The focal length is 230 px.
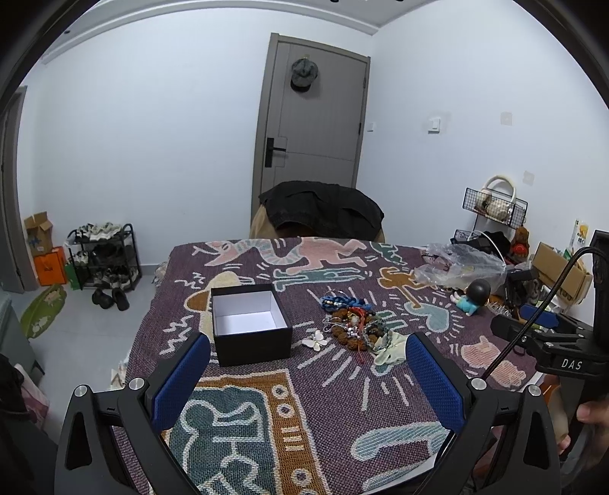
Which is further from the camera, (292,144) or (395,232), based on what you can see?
(292,144)

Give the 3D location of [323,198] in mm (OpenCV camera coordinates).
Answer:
(65, -256, 878)

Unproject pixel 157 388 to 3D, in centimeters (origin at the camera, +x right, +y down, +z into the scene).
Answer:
(-5.3, 4.4, 6.2)

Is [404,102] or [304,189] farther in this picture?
[404,102]

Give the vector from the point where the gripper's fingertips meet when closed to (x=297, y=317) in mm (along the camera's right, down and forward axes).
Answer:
(-16, 59, 280)

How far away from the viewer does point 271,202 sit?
0.828m

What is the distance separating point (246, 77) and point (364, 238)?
1.527m

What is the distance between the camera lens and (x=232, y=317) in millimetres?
382

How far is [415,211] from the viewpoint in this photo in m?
1.311

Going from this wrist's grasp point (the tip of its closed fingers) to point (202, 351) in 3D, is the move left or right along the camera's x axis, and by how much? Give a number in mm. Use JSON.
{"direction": "left", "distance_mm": 49}

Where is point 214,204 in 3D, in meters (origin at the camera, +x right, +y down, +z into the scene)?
(-0.717, -0.471, 1.689)

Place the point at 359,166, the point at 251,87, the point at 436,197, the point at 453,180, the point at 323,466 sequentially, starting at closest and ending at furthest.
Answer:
the point at 323,466 < the point at 453,180 < the point at 436,197 < the point at 251,87 < the point at 359,166

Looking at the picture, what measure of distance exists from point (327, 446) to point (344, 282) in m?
0.381

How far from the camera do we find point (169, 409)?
0.208 ft

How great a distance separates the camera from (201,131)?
4.596 feet

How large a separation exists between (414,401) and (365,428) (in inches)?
3.32

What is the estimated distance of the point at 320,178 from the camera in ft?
6.088

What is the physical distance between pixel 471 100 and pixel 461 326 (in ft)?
3.733

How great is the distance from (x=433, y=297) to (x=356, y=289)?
0.203 m

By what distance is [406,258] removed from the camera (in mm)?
707

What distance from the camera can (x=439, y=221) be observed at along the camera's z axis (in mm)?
1126

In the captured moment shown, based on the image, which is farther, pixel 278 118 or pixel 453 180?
pixel 278 118

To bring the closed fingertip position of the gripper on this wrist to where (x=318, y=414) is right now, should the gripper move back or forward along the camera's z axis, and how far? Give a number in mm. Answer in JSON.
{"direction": "forward", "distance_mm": 110}

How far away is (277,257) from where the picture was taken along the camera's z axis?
61.8 centimetres

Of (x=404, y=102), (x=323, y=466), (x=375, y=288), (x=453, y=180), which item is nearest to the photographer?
(x=323, y=466)

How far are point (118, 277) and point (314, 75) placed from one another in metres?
2.164

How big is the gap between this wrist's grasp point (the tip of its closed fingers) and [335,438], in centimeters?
18.5
